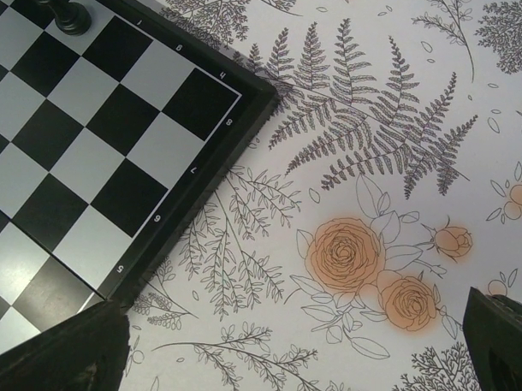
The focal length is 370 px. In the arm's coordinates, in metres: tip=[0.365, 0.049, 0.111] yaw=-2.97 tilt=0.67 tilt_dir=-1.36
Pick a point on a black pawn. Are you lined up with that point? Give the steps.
Black pawn: at (71, 12)
Where the gripper would land if lowered straight down: (312, 296)
Offset right in the picture: about -0.136 m
Offset up in the picture: about 0.159 m
Picture right, in the arm's axes = (cos(yaw), sin(yaw)) = (cos(-2.97), sin(-2.97)) = (-0.985, -0.171)
Picture up, in the arm's axes = (-sin(yaw), cos(yaw)) = (0.171, -0.985)
Move = offset right * picture right + offset up * picture up = -0.136 * (-0.985, -0.171) + 0.159 * (0.171, -0.985) = (0.161, -0.133) m
Target = tip + move = (0.365, 0.049) + (0.161, -0.133) = (0.526, -0.084) m
Length of the move = sqrt(0.161^2 + (-0.133)^2) = 0.209 m
Lined up (within 0.02 m)? 0.209 >= 0.02, so no
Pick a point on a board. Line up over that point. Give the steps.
Board: at (96, 125)
Where the gripper would land if lowered straight down: (312, 296)
Offset right in the picture: about -0.119 m
Offset up in the picture: about 0.093 m
Picture right, in the arm's axes = (cos(yaw), sin(yaw)) = (cos(-2.97), sin(-2.97)) = (-0.985, -0.171)
Picture up, in the arm's axes = (-sin(yaw), cos(yaw)) = (0.171, -0.985)
Move = offset right * picture right + offset up * picture up = -0.119 * (-0.985, -0.171) + 0.093 * (0.171, -0.985) = (0.133, -0.071) m
Target = tip + move = (0.365, 0.049) + (0.133, -0.071) = (0.498, -0.022) m
Length of the move = sqrt(0.133^2 + (-0.071)^2) = 0.151 m
Lined up before the move (within 0.02 m)? 0.151 >= 0.02, so no
